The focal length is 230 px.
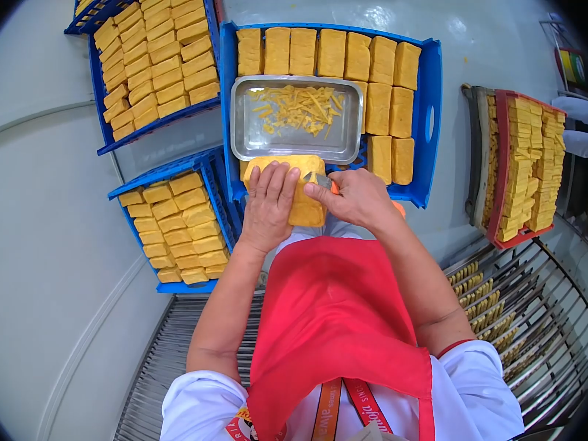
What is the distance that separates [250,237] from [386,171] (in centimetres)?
41.6

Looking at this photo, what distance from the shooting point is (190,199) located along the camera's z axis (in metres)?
0.761

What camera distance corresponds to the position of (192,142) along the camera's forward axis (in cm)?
95.0

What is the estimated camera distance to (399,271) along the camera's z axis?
0.984ft

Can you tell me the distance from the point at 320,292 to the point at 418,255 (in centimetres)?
23.7

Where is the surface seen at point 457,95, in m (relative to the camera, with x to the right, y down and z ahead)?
(0.805, -0.615, 0.761)

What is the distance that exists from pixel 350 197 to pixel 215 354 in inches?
12.41

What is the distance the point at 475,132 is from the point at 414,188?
69.1 centimetres

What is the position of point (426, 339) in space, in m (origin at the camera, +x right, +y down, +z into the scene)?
(0.200, 0.174, 0.259)

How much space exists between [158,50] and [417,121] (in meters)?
0.947

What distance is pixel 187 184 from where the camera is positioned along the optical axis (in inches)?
29.03

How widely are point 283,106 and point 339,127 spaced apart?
14.7 cm

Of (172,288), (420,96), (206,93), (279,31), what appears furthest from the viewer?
(172,288)

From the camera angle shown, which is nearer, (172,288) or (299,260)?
(299,260)

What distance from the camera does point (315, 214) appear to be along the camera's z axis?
394mm

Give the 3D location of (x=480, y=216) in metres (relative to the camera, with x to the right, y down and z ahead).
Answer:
(0.997, -0.031, 0.895)

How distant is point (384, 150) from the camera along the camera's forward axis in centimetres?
55.5

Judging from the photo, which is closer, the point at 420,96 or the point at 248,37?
the point at 248,37

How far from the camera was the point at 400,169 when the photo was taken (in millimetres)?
572

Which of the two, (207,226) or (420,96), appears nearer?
(420,96)

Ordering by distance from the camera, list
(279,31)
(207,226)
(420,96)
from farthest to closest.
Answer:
(207,226), (420,96), (279,31)

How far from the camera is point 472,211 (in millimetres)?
973

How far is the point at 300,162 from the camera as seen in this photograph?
1.194ft
